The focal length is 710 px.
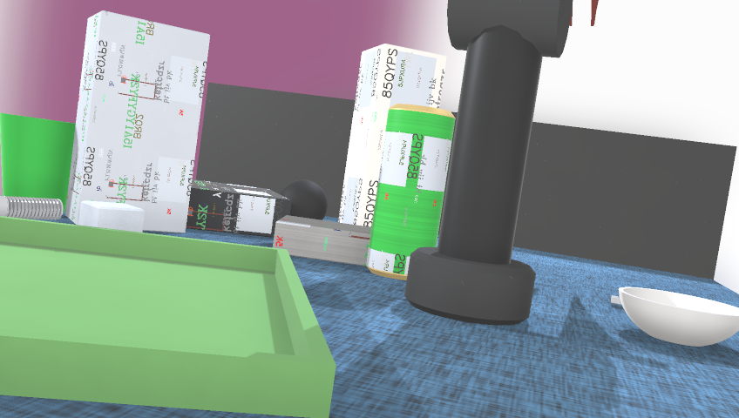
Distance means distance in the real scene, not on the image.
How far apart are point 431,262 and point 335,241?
0.174 m

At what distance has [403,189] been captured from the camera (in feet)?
1.778

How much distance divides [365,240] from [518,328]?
0.639 ft

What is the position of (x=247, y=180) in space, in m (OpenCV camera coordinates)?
(-0.192, -0.044, 1.120)

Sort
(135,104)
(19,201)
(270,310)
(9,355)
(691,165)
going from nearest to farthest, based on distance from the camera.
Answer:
(9,355), (270,310), (19,201), (135,104), (691,165)

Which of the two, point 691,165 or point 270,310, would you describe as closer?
point 270,310

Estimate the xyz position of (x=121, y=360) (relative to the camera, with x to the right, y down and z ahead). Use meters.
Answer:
(-0.077, 0.047, 0.222)

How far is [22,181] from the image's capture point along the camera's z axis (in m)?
0.626

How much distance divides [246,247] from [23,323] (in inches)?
8.13

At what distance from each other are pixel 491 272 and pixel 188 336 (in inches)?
7.56

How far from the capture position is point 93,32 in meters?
0.600

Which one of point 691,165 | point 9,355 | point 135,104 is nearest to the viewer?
point 9,355

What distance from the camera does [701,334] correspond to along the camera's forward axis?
1.425 ft

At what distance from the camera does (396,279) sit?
1.803ft

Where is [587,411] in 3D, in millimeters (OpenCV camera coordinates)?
(87, 81, 284)

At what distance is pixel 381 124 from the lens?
0.699 meters

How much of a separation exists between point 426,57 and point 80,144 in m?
0.332

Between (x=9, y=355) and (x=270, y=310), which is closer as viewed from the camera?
(x=9, y=355)

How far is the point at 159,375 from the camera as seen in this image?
22.5 cm

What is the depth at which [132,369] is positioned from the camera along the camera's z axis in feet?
0.732

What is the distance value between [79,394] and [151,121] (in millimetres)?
422

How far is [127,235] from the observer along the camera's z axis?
468 millimetres

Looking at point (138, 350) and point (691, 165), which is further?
point (691, 165)
